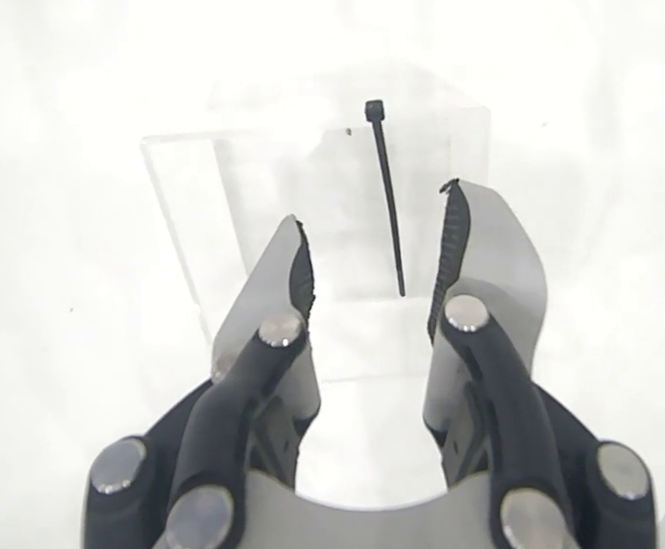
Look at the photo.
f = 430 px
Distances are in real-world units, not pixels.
Next, the distance between pixel (x=462, y=458) and pixel (x=308, y=17). Roughly is fine.
Answer: The real-world distance between pixel (x=462, y=458) and pixel (x=308, y=17) is approximately 13 cm.
At what distance from the camera does pixel (x=27, y=48) appear? Roughly is fine.
Answer: Looking through the camera, pixel (x=27, y=48) is about 15 cm away.
Camera-to-pixel (x=376, y=413) range? Roughly is fine.
Answer: The estimated depth of pixel (x=376, y=413) from the camera is 23 cm.
I want the depth gap: how far behind pixel (x=454, y=338) is pixel (x=193, y=49)? Roughly is fine.
Answer: The extra depth of pixel (x=193, y=49) over pixel (x=454, y=338) is 6 cm.
